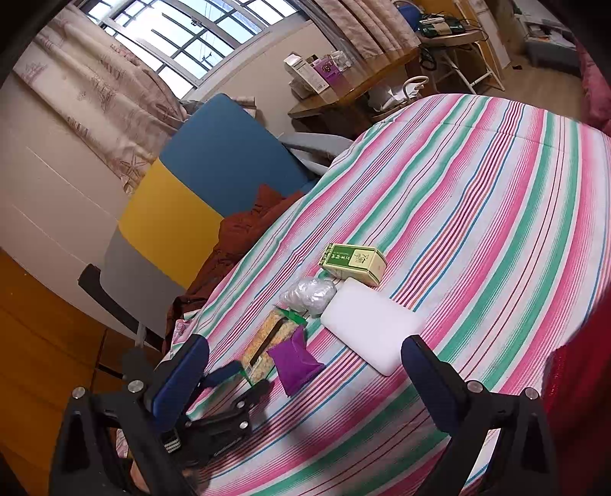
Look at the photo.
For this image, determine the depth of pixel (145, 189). ~78.5 centimetres
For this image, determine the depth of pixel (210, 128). ~75.2 centimetres
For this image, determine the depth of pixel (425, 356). ~8.3 centimetres
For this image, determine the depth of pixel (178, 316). ~72.4 centimetres
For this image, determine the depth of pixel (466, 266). ~17.7 centimetres
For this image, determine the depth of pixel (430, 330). ~17.4 centimetres
